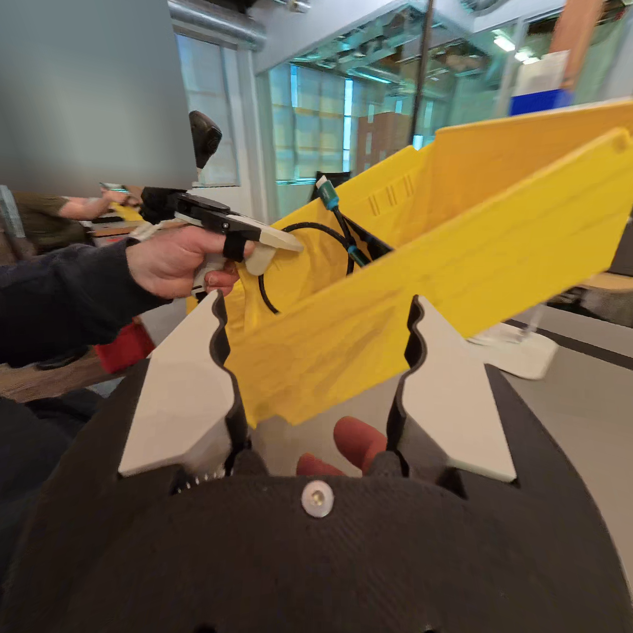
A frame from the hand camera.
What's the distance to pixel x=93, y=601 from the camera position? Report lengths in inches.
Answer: 1.5 inches
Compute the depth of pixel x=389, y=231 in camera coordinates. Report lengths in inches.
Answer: 13.6 inches
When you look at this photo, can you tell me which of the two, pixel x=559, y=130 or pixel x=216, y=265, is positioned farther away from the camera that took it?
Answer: pixel x=216, y=265
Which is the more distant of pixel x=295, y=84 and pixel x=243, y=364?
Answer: pixel x=295, y=84
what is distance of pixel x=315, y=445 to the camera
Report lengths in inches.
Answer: 12.6 inches
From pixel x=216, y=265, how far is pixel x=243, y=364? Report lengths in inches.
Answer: 8.0 inches
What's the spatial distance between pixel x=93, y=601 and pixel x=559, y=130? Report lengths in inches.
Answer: 11.9 inches
